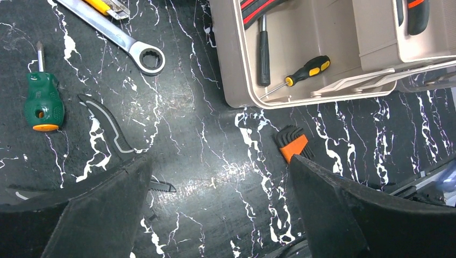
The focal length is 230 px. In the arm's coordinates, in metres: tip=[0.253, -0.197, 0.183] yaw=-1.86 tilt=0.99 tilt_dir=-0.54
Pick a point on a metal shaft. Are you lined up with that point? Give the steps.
Metal shaft: pixel (40, 48)
Going straight down, the gripper lands at: (176, 153)
Error right in the image ≈ -0.153 m
Error up in the image ≈ 0.116 m
Image right, in the arm's axes = (cos(yaw), sin(yaw)) = (cos(-1.86), sin(-1.86)) = (-0.285, -0.958)
Image up, in the arm's axes = (-sin(yaw), cos(yaw)) = (0.958, -0.285)
Move = error right × image right + error up × image up = -0.153 × (-0.285, -0.958) + 0.116 × (0.958, -0.285) = (0.155, 0.114) m
New position = tip + move = (0.253, -0.197) + (0.155, 0.114) = (0.408, -0.083) m
Length of the move = √(0.155² + 0.114²) = 0.192 m
Lined up (within 0.02 m)? 0.192 ≥ 0.02, so no
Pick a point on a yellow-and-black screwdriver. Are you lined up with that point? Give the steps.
Yellow-and-black screwdriver: pixel (315, 66)
Going straight down, the gripper lands at: (176, 153)
Error right in the image ≈ 0.207 m
Error up in the image ≈ 0.132 m
Image right, in the arm's axes = (cos(yaw), sin(yaw)) = (cos(-1.86), sin(-1.86)) = (-0.285, -0.958)
Image up, in the arm's axes = (-sin(yaw), cos(yaw)) = (0.958, -0.285)
Move = error right × image right + error up × image up = 0.207 × (-0.285, -0.958) + 0.132 × (0.958, -0.285) = (0.067, -0.236) m
New position = tip + move = (0.253, -0.197) + (0.067, -0.236) = (0.320, -0.433) m
Length of the move = √(0.067² + (-0.236)²) = 0.245 m
Lined up (within 0.02 m)? 0.245 ≥ 0.02, so no
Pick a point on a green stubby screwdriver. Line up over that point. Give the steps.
Green stubby screwdriver: pixel (43, 107)
Going straight down, the gripper lands at: (176, 153)
Error right in the image ≈ -0.139 m
Error up in the image ≈ 0.047 m
Image right, in the arm's axes = (cos(yaw), sin(yaw)) = (cos(-1.86), sin(-1.86)) = (-0.285, -0.958)
Image up, in the arm's axes = (-sin(yaw), cos(yaw)) = (0.958, -0.285)
Move = error right × image right + error up × image up = -0.139 × (-0.285, -0.958) + 0.047 × (0.958, -0.285) = (0.085, 0.120) m
New position = tip + move = (0.253, -0.197) + (0.085, 0.120) = (0.338, -0.077) m
Length of the move = √(0.085² + 0.120²) = 0.147 m
Lined up before moving (within 0.02 m)? 0.147 ≥ 0.02, so no
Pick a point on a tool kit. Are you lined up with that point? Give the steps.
Tool kit: pixel (385, 40)
Going straight down, the gripper lands at: (176, 153)
Error right in the image ≈ 0.182 m
Error up in the image ≈ 0.115 m
Image right, in the arm's axes = (cos(yaw), sin(yaw)) = (cos(-1.86), sin(-1.86)) = (-0.285, -0.958)
Image up, in the arm's axes = (-sin(yaw), cos(yaw)) = (0.958, -0.285)
Move = error right × image right + error up × image up = 0.182 × (-0.285, -0.958) + 0.115 × (0.958, -0.285) = (0.058, -0.207) m
New position = tip + move = (0.253, -0.197) + (0.058, -0.207) = (0.311, -0.404) m
Length of the move = √(0.058² + (-0.207)²) = 0.215 m
Lined up (within 0.02 m)? 0.215 ≥ 0.02, so no
